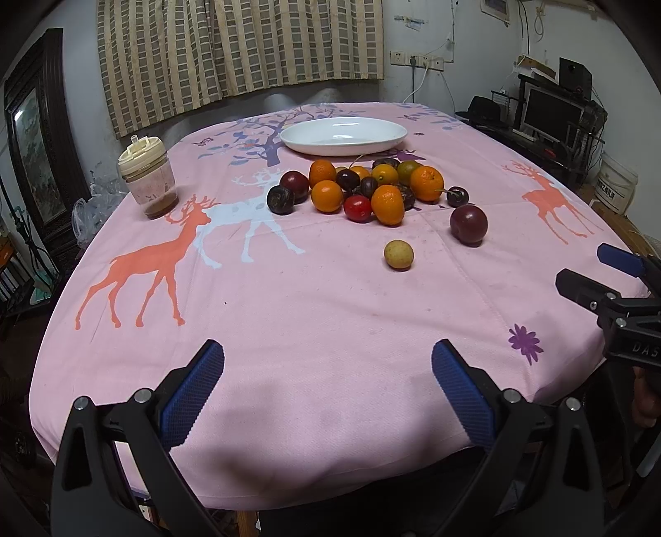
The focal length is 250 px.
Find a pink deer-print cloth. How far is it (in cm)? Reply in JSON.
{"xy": [326, 400], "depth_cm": 13.8}
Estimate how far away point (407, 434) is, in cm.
11.5
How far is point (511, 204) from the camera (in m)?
0.288
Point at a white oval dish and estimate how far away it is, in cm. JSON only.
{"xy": [329, 136], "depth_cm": 50.0}
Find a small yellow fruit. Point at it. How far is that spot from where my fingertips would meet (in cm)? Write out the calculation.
Where the fingertips would meet: pixel (326, 338), depth ≈ 13.1 cm
Small yellow fruit: pixel (398, 252), depth ≈ 21.0 cm
Forward = object depth - fingertip depth = 21.0 - 13.1 = 7.9 cm
Right of the fingertips ≈ 6.1 cm
Down from the fingertips ≈ -5.1 cm
Straight-line distance = sqrt(forward^2 + right^2 + down^2) = sqrt(7.9^2 + 6.1^2 + (-5.1)^2) = 11.2 cm
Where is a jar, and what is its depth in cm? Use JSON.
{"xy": [145, 168], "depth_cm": 27.5}
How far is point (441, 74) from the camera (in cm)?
102.6
